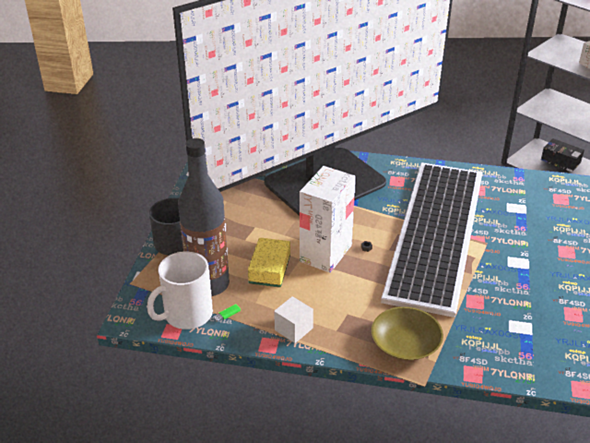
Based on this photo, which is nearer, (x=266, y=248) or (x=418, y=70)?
(x=266, y=248)

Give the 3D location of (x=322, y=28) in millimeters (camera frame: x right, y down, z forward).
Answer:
(49, -351, 1468)

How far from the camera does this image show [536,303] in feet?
4.674

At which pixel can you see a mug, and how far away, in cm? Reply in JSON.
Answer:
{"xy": [183, 298], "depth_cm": 133.1}

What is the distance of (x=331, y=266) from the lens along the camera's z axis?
148.0 centimetres

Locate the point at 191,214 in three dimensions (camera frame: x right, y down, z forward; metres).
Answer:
(-0.170, -0.011, 1.323)

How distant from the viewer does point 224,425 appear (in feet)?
6.799

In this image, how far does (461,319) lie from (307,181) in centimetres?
47.1

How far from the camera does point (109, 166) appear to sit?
9.761ft

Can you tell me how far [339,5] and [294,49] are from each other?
0.116 m

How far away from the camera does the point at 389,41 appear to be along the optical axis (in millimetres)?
1588

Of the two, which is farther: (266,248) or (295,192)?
(295,192)

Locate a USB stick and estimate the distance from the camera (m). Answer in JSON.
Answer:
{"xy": [227, 313], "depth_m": 1.394}

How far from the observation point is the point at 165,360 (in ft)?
7.358

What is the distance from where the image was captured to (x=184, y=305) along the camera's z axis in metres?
1.342

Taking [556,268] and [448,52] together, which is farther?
[448,52]

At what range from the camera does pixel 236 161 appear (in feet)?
4.976

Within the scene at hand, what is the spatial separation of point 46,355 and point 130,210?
66.9 centimetres

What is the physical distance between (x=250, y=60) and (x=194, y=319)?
1.504 ft
